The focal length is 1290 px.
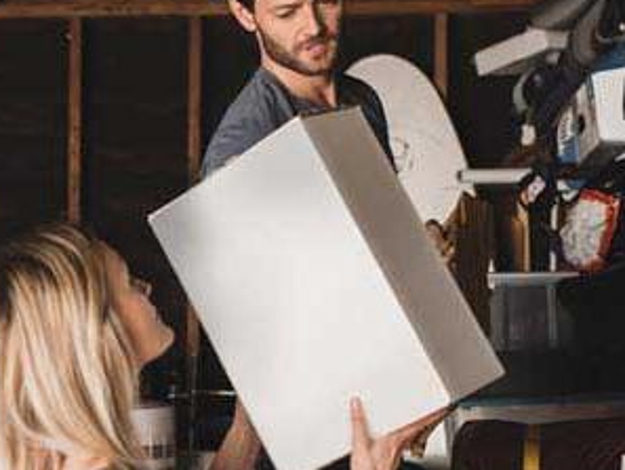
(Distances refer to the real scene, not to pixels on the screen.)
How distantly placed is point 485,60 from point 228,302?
226 cm

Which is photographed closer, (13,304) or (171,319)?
(13,304)

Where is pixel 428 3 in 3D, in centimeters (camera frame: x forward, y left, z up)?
(423, -36, 73)

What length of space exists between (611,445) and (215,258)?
1419mm

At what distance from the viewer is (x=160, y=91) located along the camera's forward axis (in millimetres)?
4245

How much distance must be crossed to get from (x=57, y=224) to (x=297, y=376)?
1.05ft

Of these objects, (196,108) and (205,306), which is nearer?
(205,306)

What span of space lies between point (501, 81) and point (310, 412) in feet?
9.56

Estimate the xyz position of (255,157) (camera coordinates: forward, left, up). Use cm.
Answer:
(142, 6, 8)

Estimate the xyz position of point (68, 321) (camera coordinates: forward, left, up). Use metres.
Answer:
(1.35, 0.26, -0.09)

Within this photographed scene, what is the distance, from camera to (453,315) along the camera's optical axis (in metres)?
1.47

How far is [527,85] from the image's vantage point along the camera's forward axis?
357 cm

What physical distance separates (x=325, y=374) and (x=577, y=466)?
1.37 m

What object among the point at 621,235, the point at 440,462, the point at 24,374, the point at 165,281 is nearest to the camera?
the point at 24,374

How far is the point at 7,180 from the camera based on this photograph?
4204mm

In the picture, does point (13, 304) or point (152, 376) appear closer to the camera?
point (13, 304)

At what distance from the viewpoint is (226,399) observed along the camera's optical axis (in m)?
4.10

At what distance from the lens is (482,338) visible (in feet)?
4.90

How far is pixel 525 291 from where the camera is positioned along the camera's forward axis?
320 cm

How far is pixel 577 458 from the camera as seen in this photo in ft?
8.81

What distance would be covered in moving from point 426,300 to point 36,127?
3009mm

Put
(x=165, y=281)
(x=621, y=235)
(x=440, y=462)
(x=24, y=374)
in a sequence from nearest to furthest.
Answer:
(x=24, y=374) < (x=621, y=235) < (x=440, y=462) < (x=165, y=281)

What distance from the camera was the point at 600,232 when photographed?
8.73 feet
